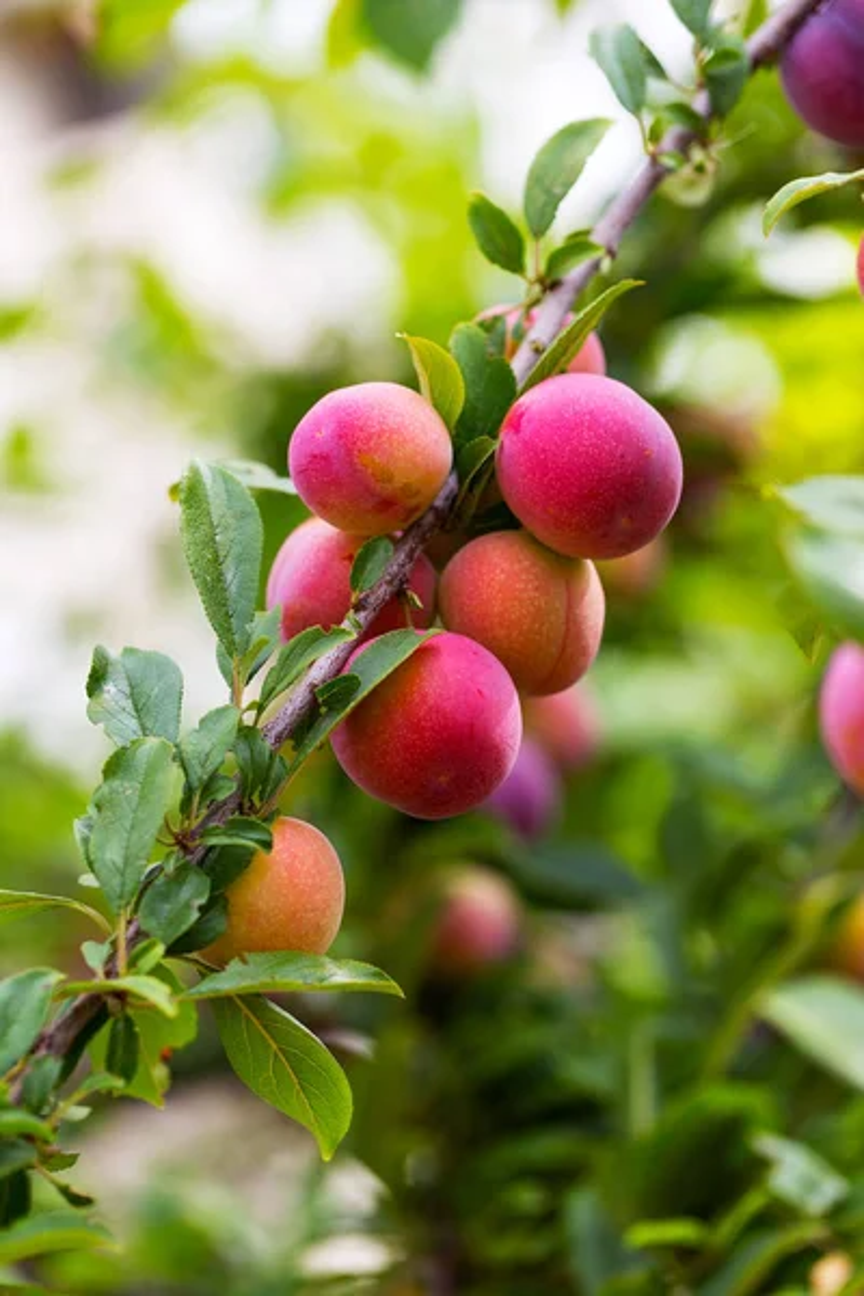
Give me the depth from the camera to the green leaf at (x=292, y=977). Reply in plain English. 44.5 cm from the camera.
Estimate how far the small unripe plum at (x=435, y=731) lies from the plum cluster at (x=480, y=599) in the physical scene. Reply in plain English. Around 3.6 cm.
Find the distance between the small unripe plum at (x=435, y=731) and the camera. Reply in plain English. It's 48.0 cm away.
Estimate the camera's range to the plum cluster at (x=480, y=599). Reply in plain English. It's about 50.0 cm away.
